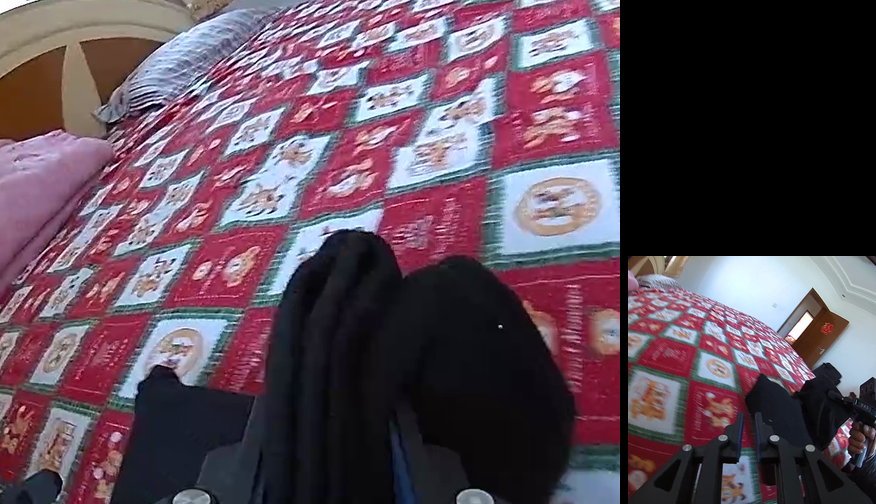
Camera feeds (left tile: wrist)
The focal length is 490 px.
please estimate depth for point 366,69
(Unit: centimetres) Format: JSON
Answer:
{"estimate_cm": 60.0}
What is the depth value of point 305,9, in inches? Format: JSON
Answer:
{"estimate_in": 52.9}
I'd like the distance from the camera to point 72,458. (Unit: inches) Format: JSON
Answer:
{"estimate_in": 12.5}
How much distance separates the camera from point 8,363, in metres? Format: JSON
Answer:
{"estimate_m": 0.516}
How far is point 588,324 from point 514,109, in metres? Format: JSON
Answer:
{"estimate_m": 0.229}
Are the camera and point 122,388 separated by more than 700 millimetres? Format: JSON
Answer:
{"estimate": false}
